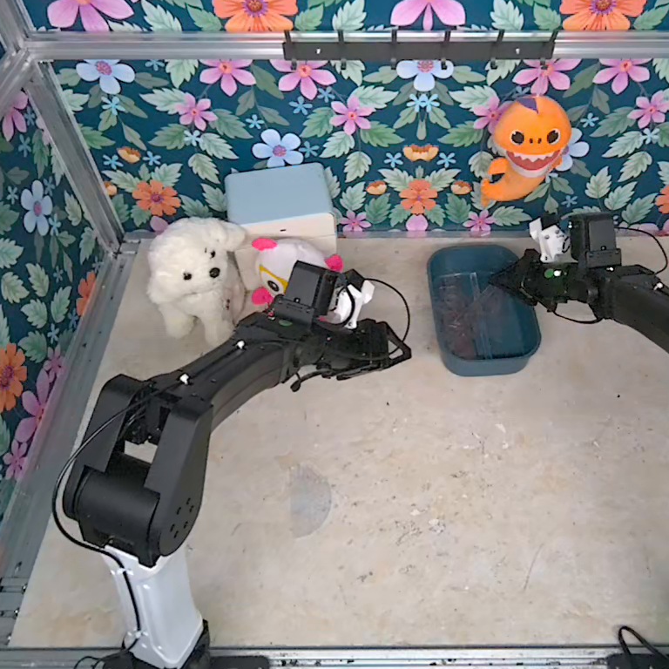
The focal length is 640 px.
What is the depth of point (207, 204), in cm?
121.4
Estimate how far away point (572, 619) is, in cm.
80.9
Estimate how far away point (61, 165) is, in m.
1.097
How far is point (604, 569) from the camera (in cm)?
84.7
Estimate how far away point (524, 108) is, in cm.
98.0
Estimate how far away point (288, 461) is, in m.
0.945
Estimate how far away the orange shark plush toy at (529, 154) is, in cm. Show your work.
Edges: (498, 148), (560, 159)
True size ≈ 10.1 cm
Size in pixels = √((560 − 498)² + (159 − 148)²) = 63 px
Depth = focal length × true size / size in pixels = 640 × 10.1 / 63 = 102.6 cm
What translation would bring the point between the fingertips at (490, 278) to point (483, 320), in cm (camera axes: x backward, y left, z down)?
-4.5, 0.6, 7.2
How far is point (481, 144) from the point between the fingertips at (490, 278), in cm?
24.3
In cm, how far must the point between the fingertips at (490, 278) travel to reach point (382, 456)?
33.8
